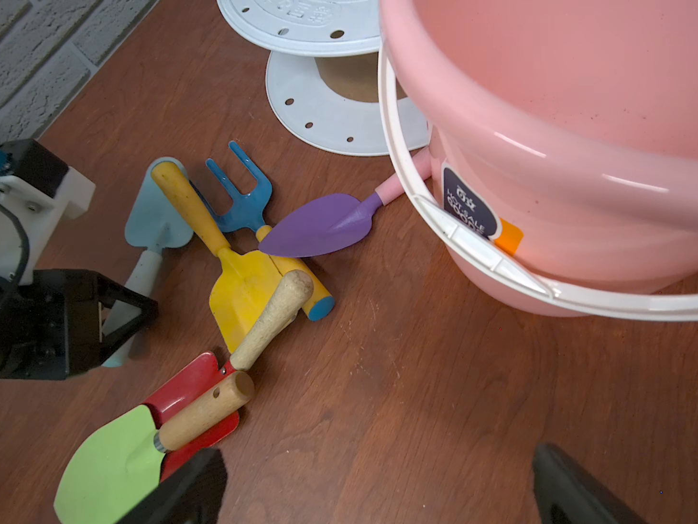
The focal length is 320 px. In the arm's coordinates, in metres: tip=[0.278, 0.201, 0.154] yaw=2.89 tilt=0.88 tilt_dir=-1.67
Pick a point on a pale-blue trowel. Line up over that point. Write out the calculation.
Pale-blue trowel: at (157, 230)
Spot straight below the gripper: (416, 444)
Offset right in the picture ≈ -0.255 m
Offset up in the picture ≈ 0.180 m
Picture right, in the arm's axes = (cos(yaw), sin(yaw)) = (cos(2.89), sin(2.89)) = (-0.969, 0.249)
Picture up, in the arm's axes = (-sin(yaw), cos(yaw)) = (-0.249, -0.969)
Move = offset right · picture right + offset up · picture up = -0.255 · (-0.969, 0.249) + 0.180 · (-0.249, -0.969) = (0.202, -0.238) m
Target = tip + move = (0.278, 0.201) + (0.202, -0.238) = (0.480, -0.037) m
Length of the move = √(0.202² + (-0.238)²) = 0.312 m
Lined up to begin with (within 0.02 m)? 0.312 ≥ 0.02, so no
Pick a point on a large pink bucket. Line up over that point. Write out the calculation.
Large pink bucket: at (641, 190)
Spot straight below the gripper: (416, 444)
Offset right in the picture ≈ 0.070 m
Offset up in the picture ≈ 0.060 m
Picture right, in the arm's axes = (cos(yaw), sin(yaw)) = (cos(2.89), sin(2.89)) = (-0.969, 0.249)
Picture up, in the arm's axes = (-sin(yaw), cos(yaw)) = (-0.249, -0.969)
Move = offset right · picture right + offset up · picture up = 0.070 · (-0.969, 0.249) + 0.060 · (-0.249, -0.969) = (-0.083, -0.041) m
Target = tip + move = (0.278, 0.201) + (-0.083, -0.041) = (0.195, 0.160) m
Length of the move = √((-0.083)² + (-0.041)²) = 0.093 m
Lined up to begin with (within 0.02 m)? 0.093 ≥ 0.02, so no
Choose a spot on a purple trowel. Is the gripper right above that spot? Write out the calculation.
Purple trowel: at (332, 222)
Spot straight below the gripper: (416, 444)
Offset right in the picture ≈ -0.070 m
Offset up in the picture ≈ 0.172 m
Picture right, in the arm's axes = (cos(yaw), sin(yaw)) = (cos(2.89), sin(2.89)) = (-0.969, 0.249)
Picture up, in the arm's axes = (-sin(yaw), cos(yaw)) = (-0.249, -0.969)
Move = offset right · picture right + offset up · picture up = -0.070 · (-0.969, 0.249) + 0.172 · (-0.249, -0.969) = (0.025, -0.184) m
Target = tip + move = (0.278, 0.201) + (0.025, -0.184) = (0.303, 0.017) m
Length of the move = √(0.025² + (-0.184)²) = 0.186 m
Lined up (within 0.02 m)? 0.186 ≥ 0.02, so no
